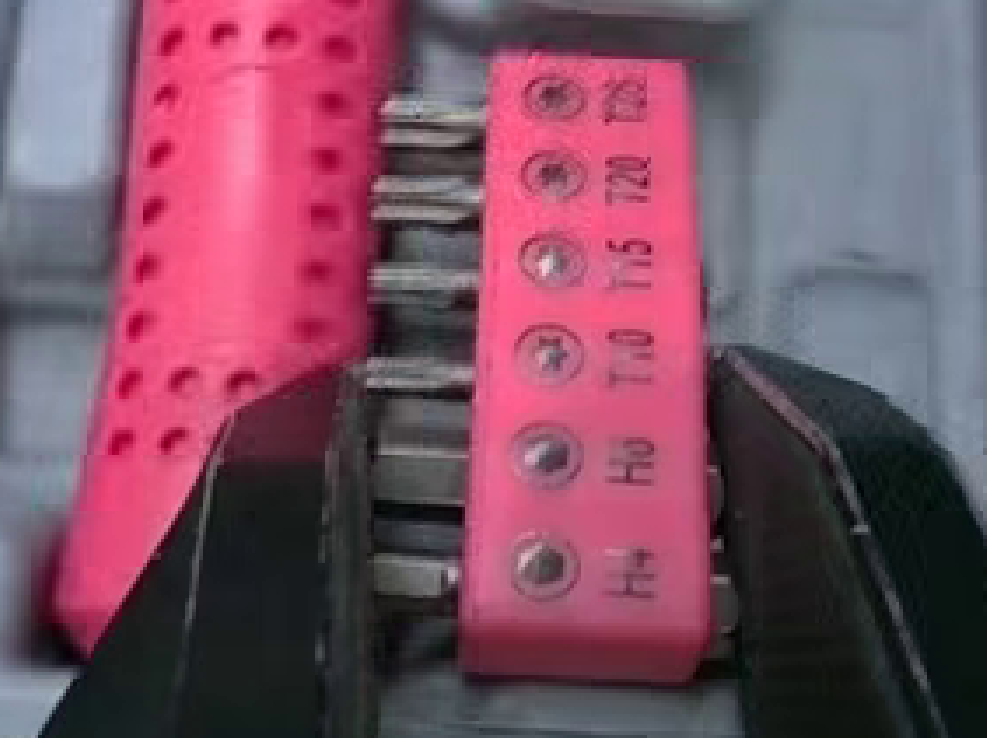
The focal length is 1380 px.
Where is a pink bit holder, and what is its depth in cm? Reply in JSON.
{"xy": [596, 362], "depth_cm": 9.7}
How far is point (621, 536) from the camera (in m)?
0.09
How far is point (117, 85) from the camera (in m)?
0.11
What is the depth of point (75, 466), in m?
0.11
